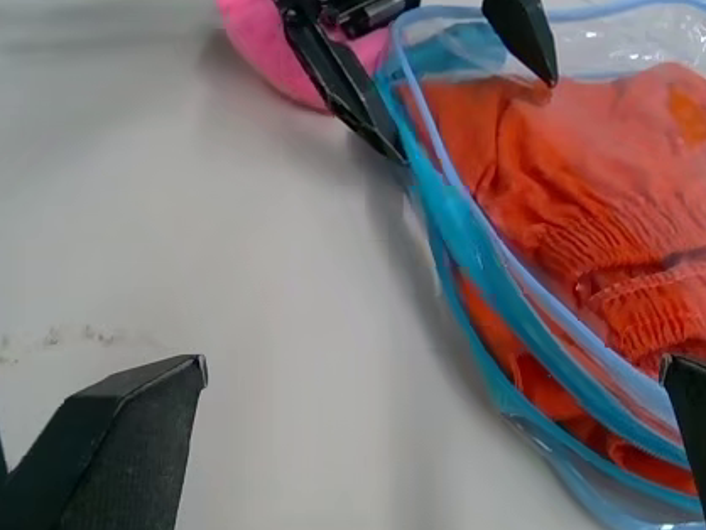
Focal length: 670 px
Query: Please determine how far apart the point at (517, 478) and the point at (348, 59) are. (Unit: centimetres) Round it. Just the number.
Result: 18
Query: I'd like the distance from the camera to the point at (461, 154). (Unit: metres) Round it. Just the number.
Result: 0.27
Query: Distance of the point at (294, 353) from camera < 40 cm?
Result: Yes
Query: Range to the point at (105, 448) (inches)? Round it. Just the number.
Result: 3
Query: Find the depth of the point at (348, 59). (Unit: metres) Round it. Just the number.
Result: 0.28
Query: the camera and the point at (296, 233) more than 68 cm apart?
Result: No
